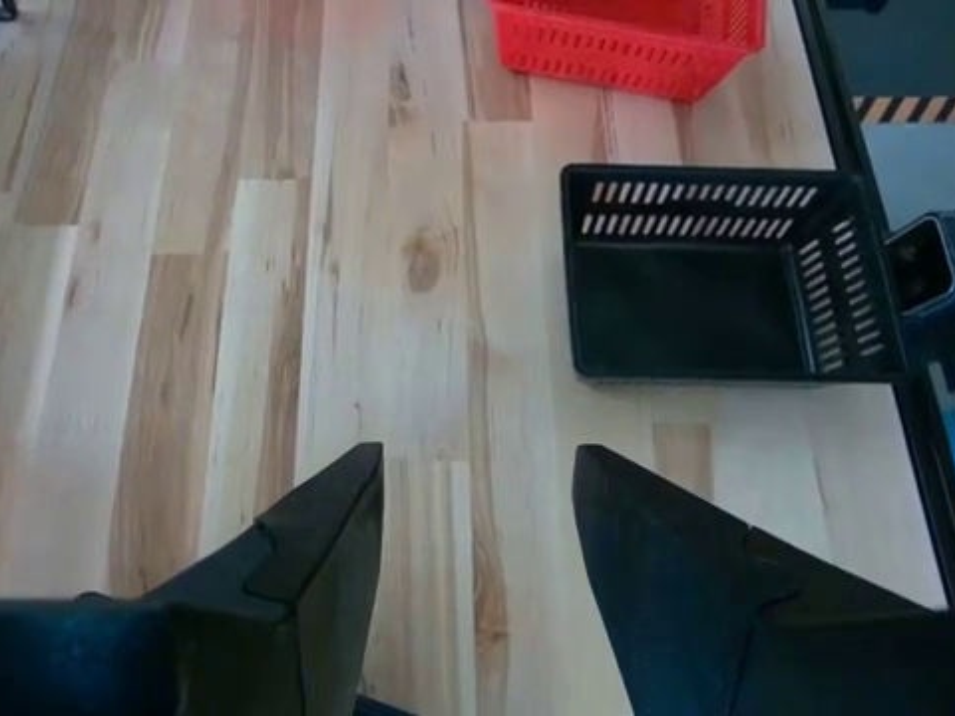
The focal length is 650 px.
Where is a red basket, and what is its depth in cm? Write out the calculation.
Location: (659, 48)
Opposite edges: (500, 50), (757, 50)
Span in the image = 757 − 500 = 257 px
True span ≈ 14.3 cm
Depth = focal length × true span ÷ span in the image = 650 × 14.3 ÷ 257 = 36.2 cm
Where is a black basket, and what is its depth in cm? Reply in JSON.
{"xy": [727, 275], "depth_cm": 36.6}
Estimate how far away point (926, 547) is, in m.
0.320
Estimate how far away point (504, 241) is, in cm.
37.1
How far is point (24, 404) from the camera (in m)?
0.333
